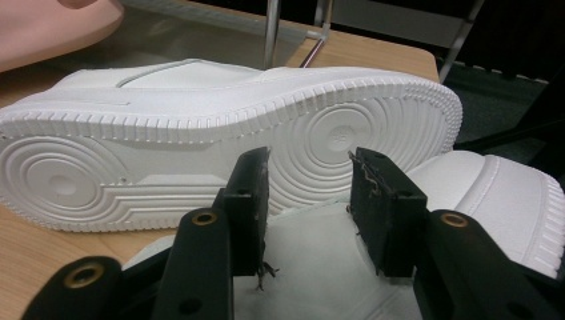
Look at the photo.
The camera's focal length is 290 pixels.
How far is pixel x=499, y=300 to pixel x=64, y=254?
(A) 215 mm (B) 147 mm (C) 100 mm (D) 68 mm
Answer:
(A) 215 mm
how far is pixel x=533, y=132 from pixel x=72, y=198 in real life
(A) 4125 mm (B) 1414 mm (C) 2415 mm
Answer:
(B) 1414 mm
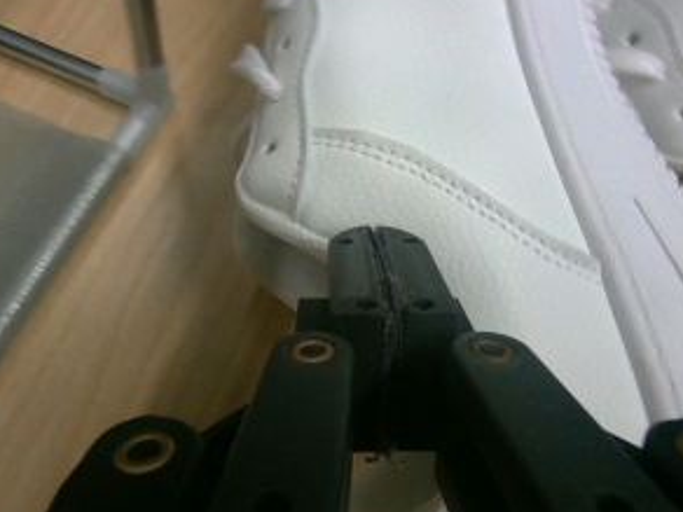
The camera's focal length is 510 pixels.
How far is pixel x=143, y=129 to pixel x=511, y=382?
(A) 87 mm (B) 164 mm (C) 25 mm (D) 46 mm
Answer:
(B) 164 mm
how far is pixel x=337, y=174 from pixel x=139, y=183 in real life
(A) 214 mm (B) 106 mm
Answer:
(B) 106 mm
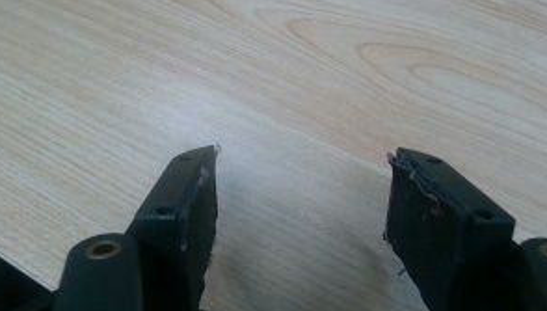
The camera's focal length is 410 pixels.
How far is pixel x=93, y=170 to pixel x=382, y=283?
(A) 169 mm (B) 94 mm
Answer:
(B) 94 mm
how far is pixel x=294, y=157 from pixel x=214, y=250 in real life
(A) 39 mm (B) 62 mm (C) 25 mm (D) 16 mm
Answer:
(A) 39 mm
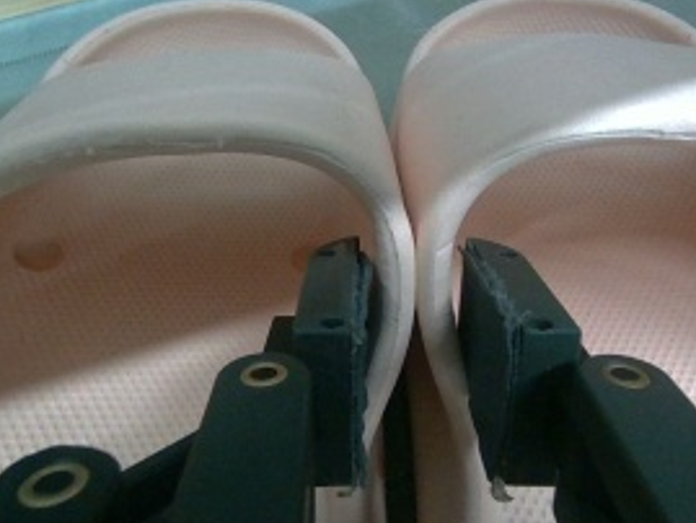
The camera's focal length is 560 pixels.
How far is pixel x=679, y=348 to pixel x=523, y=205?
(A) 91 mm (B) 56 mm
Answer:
(B) 56 mm
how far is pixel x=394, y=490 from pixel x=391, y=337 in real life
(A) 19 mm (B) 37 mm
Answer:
(B) 37 mm
